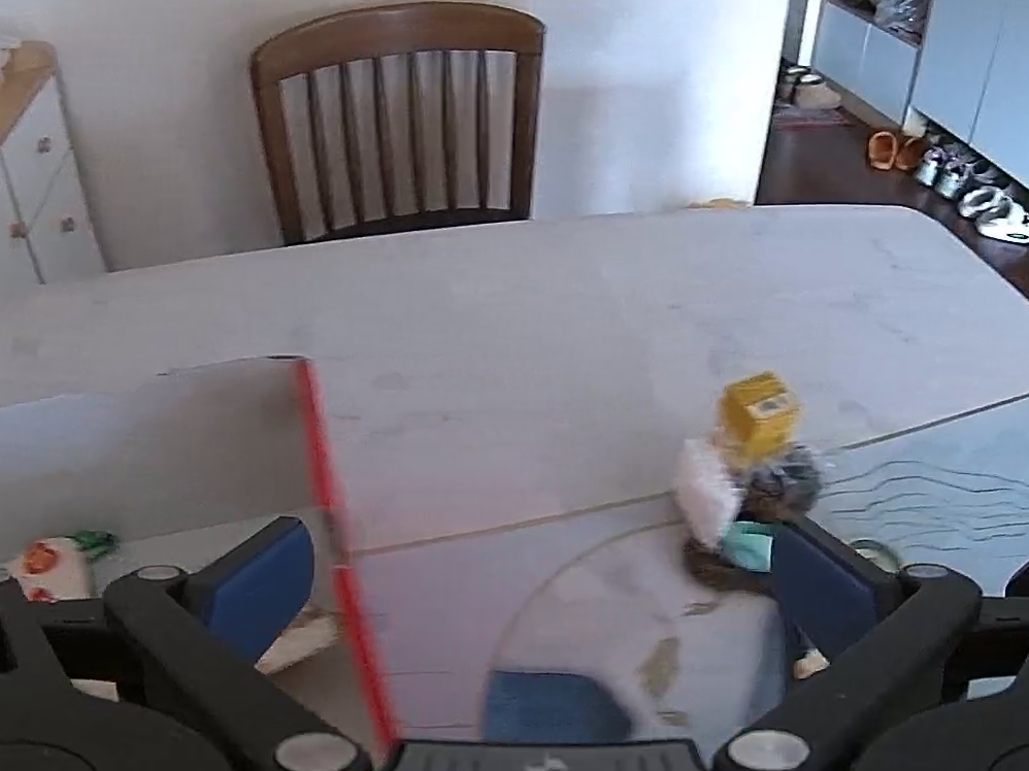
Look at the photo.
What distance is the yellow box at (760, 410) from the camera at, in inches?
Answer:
About 15.5 in.
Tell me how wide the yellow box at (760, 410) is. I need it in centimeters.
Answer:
Best guess: 4.5 cm.
